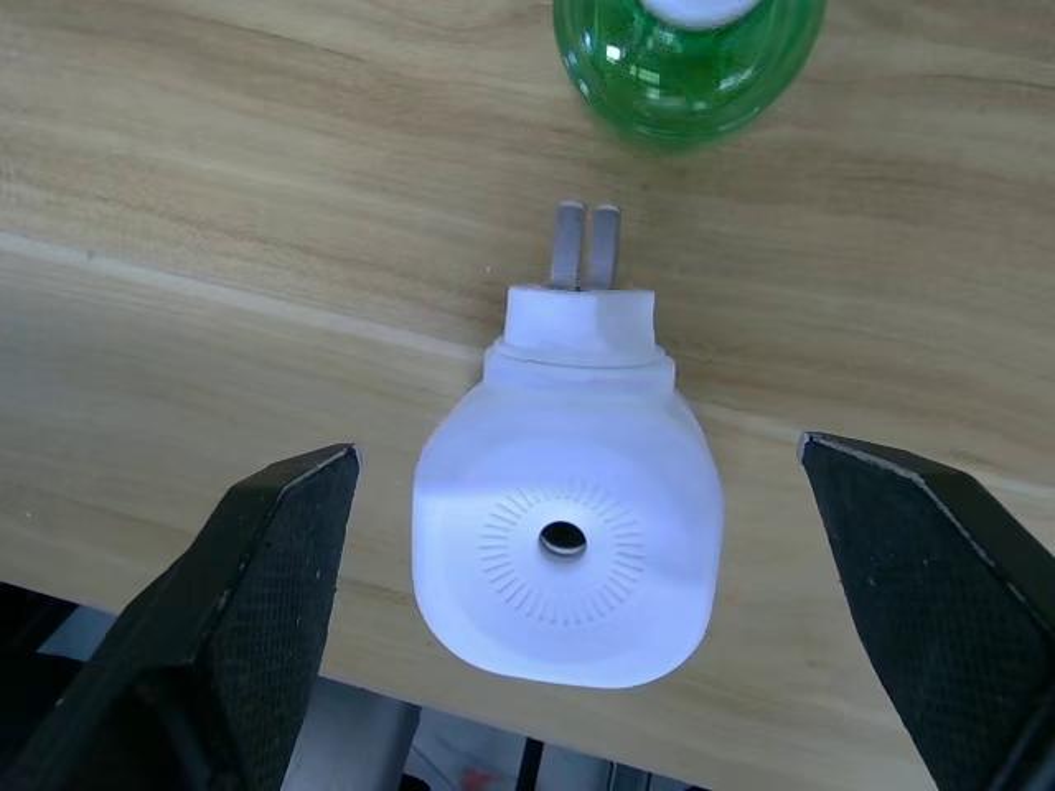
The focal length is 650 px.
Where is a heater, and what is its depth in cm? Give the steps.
Position in the image: (569, 510)
Endpoints: (437, 428), (714, 460)
Size in pixels = √((714 - 437)² + (460 - 428)²) = 279 px
Physical size ≈ 4.7 cm
Depth = focal length × physical size / size in pixels = 650 × 4.7 / 279 = 10.9 cm
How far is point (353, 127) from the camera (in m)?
0.143
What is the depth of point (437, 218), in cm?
14.6
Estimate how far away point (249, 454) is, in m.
0.169
